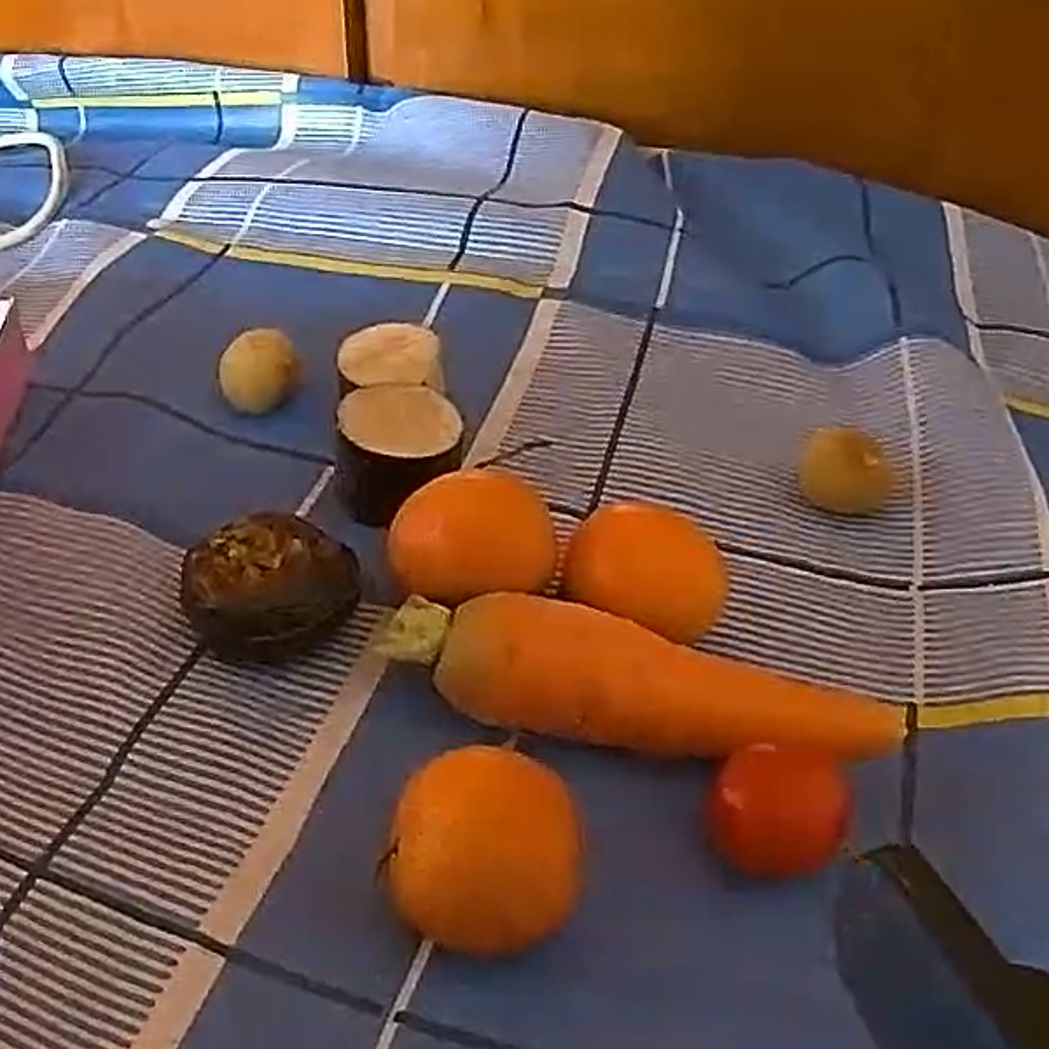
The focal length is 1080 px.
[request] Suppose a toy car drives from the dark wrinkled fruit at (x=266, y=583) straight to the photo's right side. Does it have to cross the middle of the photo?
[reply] Yes
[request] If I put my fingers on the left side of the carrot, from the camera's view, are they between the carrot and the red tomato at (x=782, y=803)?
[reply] No
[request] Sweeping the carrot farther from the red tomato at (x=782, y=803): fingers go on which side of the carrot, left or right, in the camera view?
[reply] Right
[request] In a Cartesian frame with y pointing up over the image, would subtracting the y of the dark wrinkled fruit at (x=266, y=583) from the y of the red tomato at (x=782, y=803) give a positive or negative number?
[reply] Negative
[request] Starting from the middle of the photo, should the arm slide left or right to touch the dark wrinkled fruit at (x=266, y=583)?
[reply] Left
